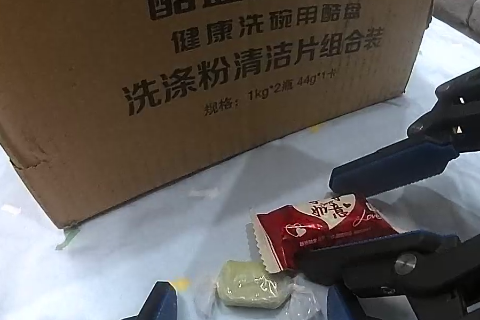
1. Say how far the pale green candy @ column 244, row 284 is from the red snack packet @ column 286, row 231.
0.026 metres
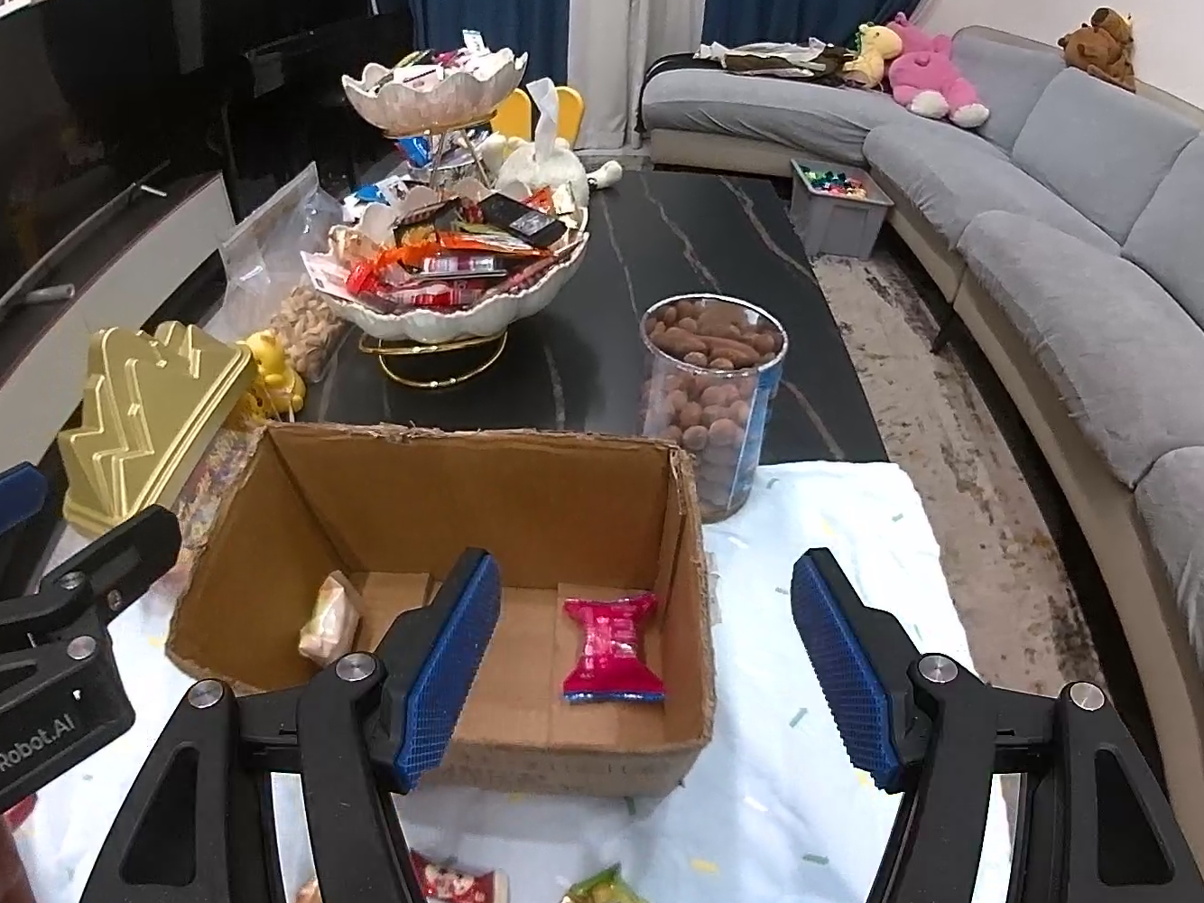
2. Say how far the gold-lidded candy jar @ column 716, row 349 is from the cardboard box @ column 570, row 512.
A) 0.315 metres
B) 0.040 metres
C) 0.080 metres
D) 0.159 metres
D) 0.159 metres
